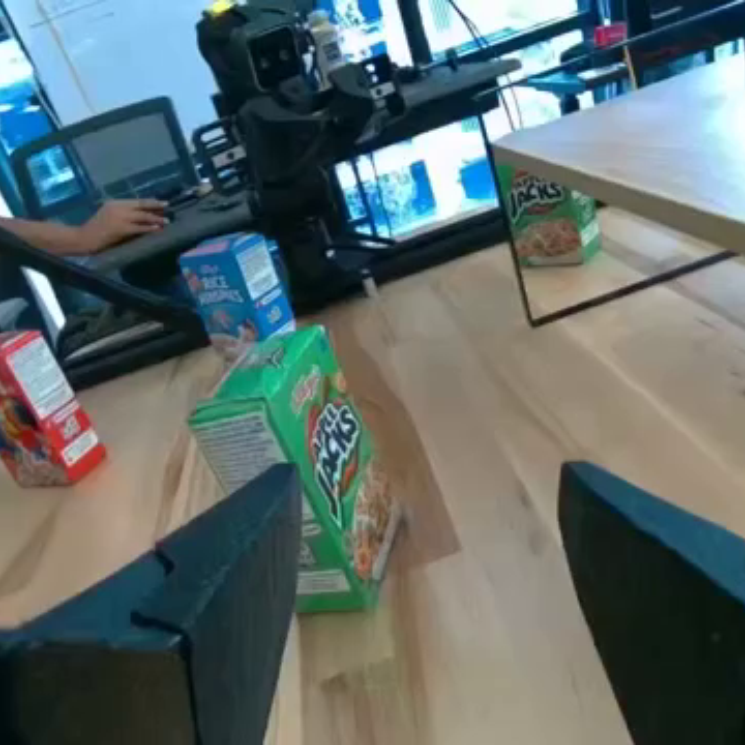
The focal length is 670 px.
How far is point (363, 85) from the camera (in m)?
0.526
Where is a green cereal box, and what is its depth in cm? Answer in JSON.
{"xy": [276, 416], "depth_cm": 27.1}
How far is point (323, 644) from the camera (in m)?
0.311
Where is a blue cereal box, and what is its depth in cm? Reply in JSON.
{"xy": [230, 278], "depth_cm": 57.5}
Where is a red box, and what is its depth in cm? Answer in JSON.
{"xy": [5, 373], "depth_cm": 50.4}
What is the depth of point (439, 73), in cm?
121.7
